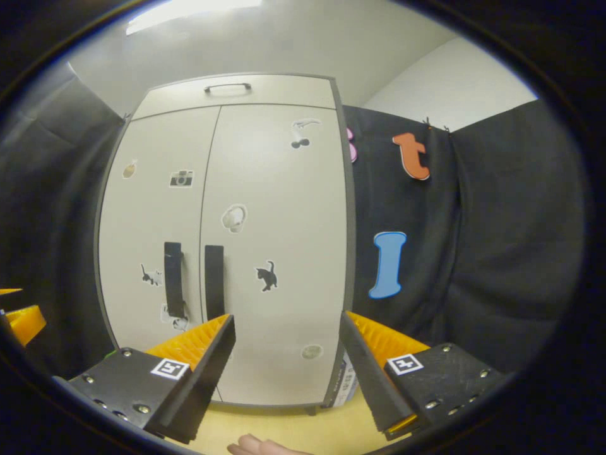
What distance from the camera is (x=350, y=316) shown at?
0.141 m

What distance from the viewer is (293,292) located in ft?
1.060

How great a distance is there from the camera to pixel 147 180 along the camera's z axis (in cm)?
29.8

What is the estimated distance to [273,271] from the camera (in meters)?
0.322

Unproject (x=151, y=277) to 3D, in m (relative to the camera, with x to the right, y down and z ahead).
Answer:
(-0.274, 0.102, 0.284)

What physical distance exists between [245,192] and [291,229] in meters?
0.106

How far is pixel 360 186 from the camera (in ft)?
2.458

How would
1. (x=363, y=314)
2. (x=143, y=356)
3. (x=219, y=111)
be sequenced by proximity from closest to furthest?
1. (x=143, y=356)
2. (x=219, y=111)
3. (x=363, y=314)

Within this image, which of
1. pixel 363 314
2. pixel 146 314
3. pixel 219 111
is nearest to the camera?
pixel 146 314

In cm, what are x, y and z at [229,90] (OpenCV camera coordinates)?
(-16.2, -37.0, 34.9)

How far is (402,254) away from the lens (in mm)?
752

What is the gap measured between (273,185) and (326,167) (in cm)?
10.3

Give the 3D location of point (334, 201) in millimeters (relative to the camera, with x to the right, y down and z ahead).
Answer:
(55, -50, 348)

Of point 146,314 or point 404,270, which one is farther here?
point 404,270

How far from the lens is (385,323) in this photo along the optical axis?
0.758 metres

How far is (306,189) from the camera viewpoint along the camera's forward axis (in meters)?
0.344

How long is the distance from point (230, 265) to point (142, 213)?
0.207m

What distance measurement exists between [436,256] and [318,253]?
2.322ft

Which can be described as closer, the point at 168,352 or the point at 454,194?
the point at 168,352

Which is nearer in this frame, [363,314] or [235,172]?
[235,172]

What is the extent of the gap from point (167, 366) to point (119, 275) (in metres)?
0.373

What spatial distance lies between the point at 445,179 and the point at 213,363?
107.4 cm

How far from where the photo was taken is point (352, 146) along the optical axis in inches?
30.29
